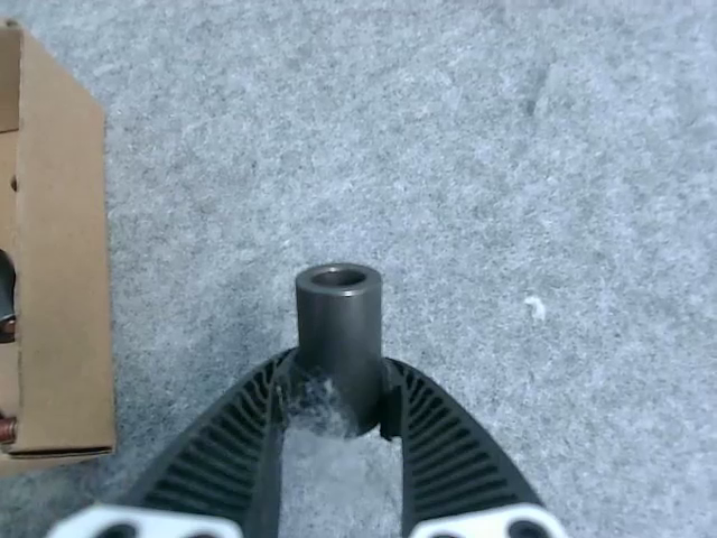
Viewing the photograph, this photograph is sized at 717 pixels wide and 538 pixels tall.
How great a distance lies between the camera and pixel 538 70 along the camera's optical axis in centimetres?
20.8

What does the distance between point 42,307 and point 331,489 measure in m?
0.109

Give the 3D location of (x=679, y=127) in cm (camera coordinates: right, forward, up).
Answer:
(11.8, 19.4, 5.4)

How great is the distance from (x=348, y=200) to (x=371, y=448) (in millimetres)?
93

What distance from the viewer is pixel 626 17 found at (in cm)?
21.1

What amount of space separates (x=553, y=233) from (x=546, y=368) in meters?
0.049

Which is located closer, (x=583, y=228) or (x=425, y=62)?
(x=583, y=228)

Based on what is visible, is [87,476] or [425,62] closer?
[87,476]

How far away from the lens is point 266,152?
0.210 metres

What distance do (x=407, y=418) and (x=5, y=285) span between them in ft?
0.554

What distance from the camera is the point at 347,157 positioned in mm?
205

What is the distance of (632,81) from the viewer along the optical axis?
7.93 inches

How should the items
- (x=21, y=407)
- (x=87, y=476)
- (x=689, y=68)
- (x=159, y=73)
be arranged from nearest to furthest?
(x=21, y=407)
(x=87, y=476)
(x=689, y=68)
(x=159, y=73)

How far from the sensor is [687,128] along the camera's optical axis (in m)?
0.193

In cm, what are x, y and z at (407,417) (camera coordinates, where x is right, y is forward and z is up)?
(0.7, 10.3, -3.0)

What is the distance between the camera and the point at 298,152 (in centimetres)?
20.8

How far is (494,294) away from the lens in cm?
18.2

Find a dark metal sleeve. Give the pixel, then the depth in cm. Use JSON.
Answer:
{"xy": [338, 308], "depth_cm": 10.6}
